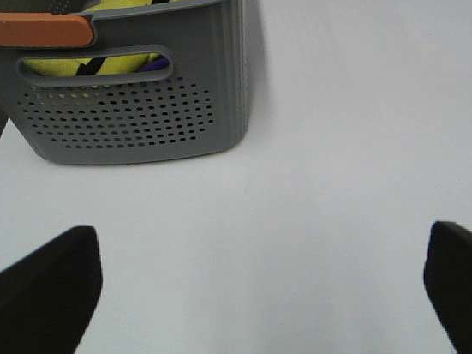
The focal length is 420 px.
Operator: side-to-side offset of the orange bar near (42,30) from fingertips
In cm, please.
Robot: left: 14.5
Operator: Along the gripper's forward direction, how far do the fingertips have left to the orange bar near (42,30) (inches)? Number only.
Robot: 7.7
